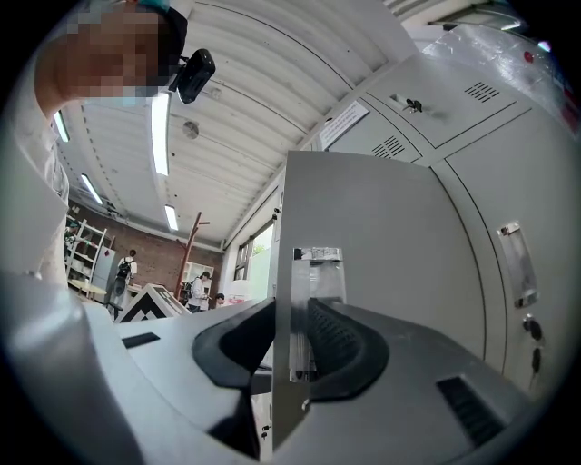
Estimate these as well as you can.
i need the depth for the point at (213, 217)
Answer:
126.0 inches
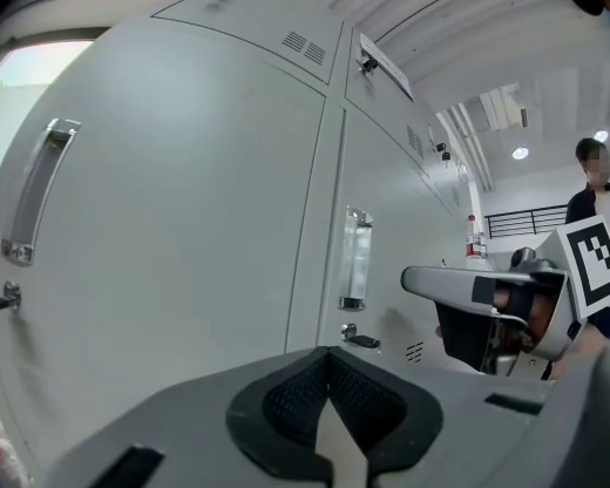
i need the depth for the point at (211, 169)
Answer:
4.8 inches
